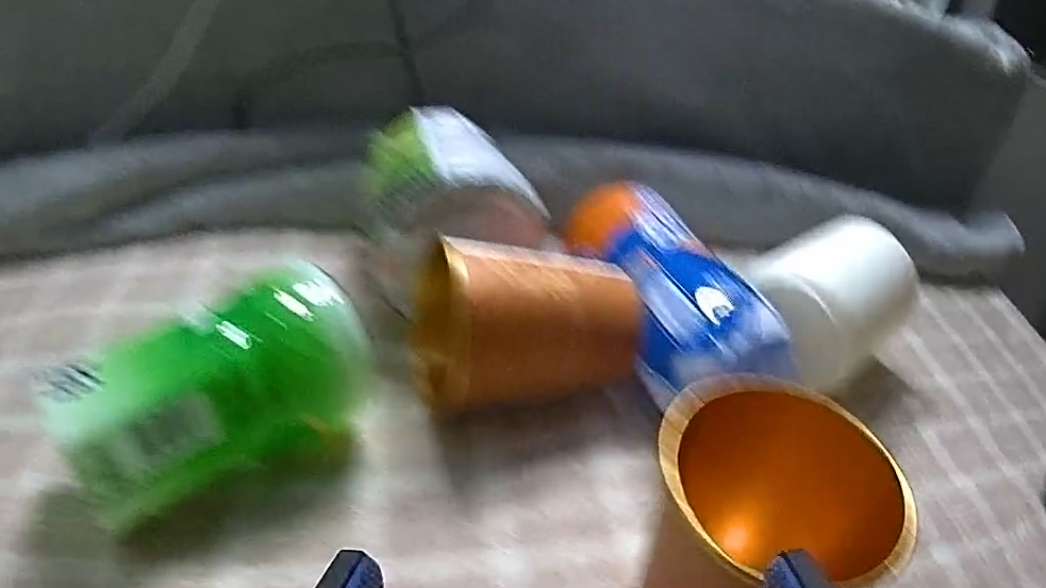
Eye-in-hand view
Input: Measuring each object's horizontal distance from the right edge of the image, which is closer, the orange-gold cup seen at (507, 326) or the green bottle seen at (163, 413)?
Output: the orange-gold cup
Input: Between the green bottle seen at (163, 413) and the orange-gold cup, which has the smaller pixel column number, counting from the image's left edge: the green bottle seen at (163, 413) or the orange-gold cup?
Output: the green bottle
